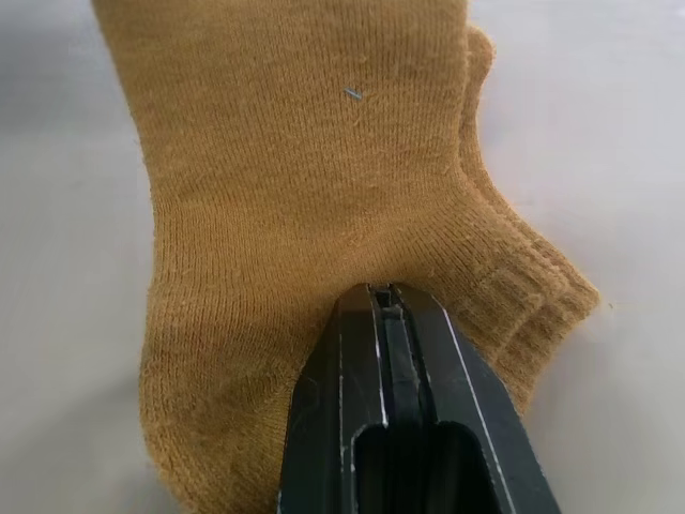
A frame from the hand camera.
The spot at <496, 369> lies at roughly 0.087 m from the camera.
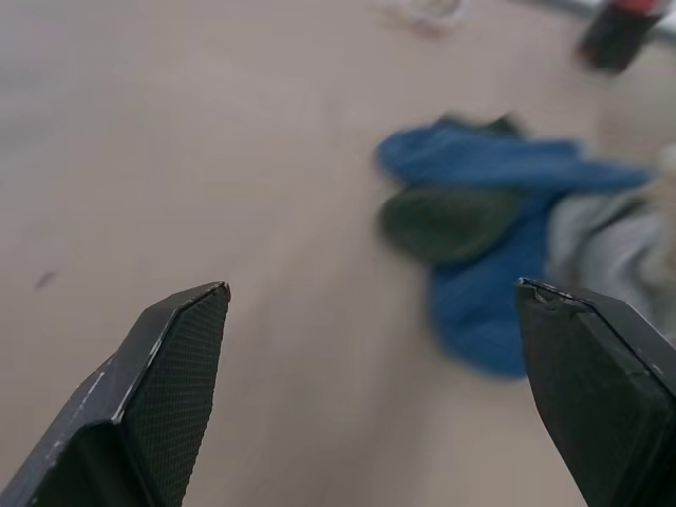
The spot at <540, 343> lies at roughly 0.087 m from the camera.
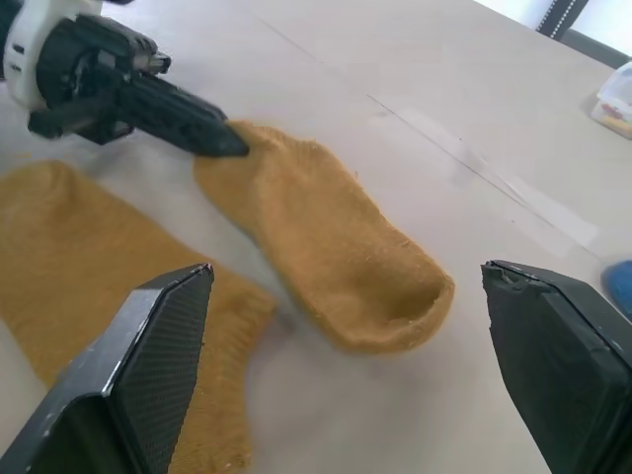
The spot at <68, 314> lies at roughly 0.161 m from the camera.
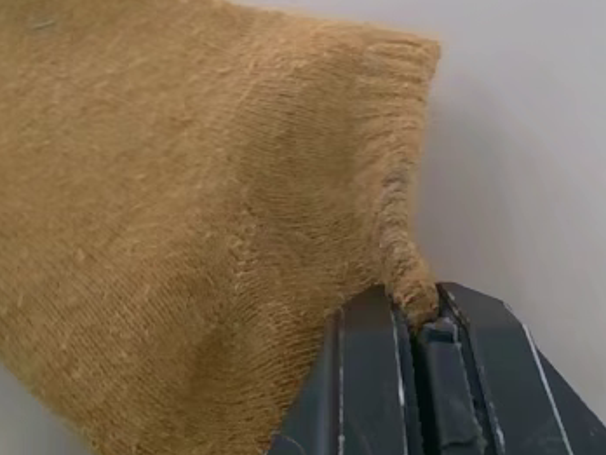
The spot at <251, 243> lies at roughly 0.104 m from the camera.
